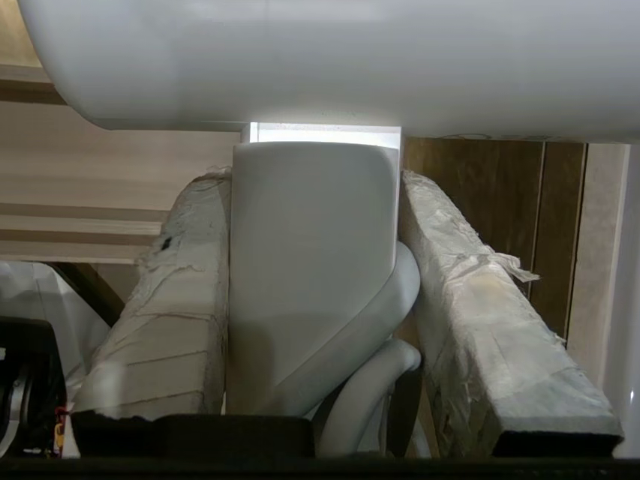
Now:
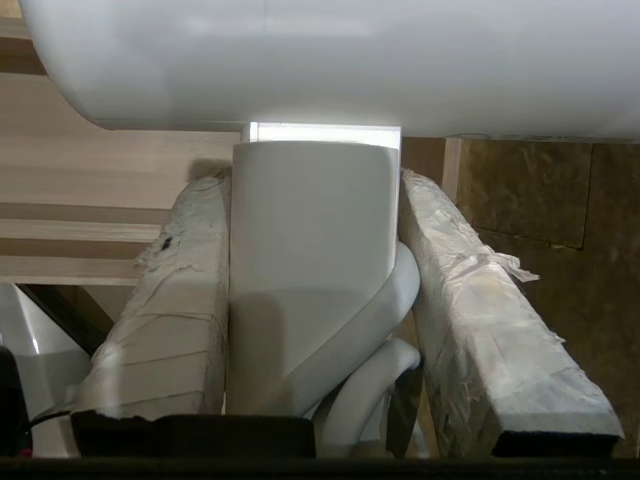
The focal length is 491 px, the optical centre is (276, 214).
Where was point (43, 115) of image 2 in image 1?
[76, 135]
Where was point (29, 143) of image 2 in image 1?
[66, 158]
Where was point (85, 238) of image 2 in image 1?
[116, 232]
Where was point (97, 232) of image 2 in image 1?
[124, 228]
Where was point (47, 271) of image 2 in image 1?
[95, 255]
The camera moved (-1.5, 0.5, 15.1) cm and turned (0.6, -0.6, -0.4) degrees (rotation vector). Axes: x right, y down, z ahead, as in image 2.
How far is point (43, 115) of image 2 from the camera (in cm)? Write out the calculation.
Match in image 1: (76, 135)
Lens distortion: small
Without the rotation = (76, 135) rotated by (-0.6, 0.6, 0.4) degrees = (83, 139)
Disparity in x = 83 - 43 = 40 px
Pixels from centre = 83 - 276 = -193 px
Depth = (focal length * move right - pixels from centre * move ahead) / disparity = (491 * (-1.5) - (-193) * 15.1) / 40 = (-736.5 - (-2914.3)) / 40 = 2177.8 / 40 = 54.4 cm
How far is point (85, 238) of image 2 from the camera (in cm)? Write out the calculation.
Match in image 1: (116, 232)
Lens distortion: small
Without the rotation = (116, 232) rotated by (-0.6, 0.6, 0.4) degrees = (121, 236)
Disparity in x = 121 - 85 = 36 px
Pixels from centre = 121 - 276 = -155 px
Depth = (focal length * move right - pixels from centre * move ahead) / disparity = (491 * (-1.5) - (-155) * 15.1) / 36 = (-736.5 - (-2340.5)) / 36 = 1604 / 36 = 44.6 cm
